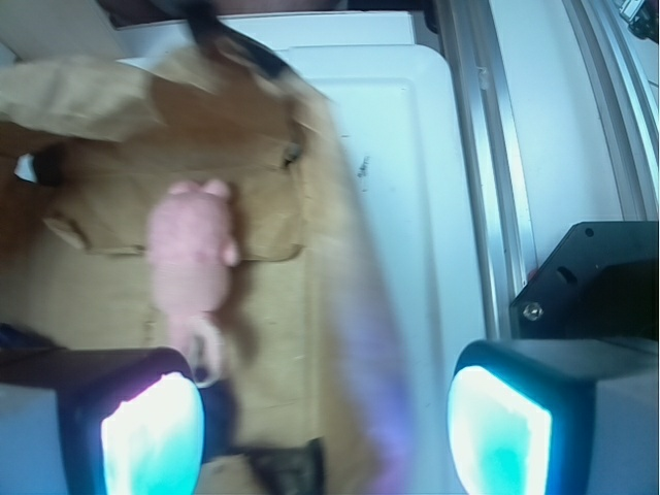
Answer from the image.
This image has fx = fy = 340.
So how far is the spot at pixel (260, 191) from the spot at pixel (329, 155)? Measure in inches. 5.2 in.
Which has the lower depth value, the spot at pixel (530, 173) or the spot at pixel (17, 112)? The spot at pixel (17, 112).
The spot at pixel (483, 298) and the spot at pixel (530, 173): distance? Measure in inches. 3.8 in.
Which is at a greater distance from the camera, the spot at pixel (626, 117) or the spot at pixel (329, 155)? The spot at pixel (626, 117).
Does the gap between the lens and the spot at pixel (260, 191) exceed 3 in? Yes or no? Yes.
If I'm looking through this camera, how far away is the spot at pixel (294, 277)? Measure in inches. 7.5 in.
Tell me the distance from the viewpoint to the spot at pixel (483, 298). Measure in inches. 7.2 in.
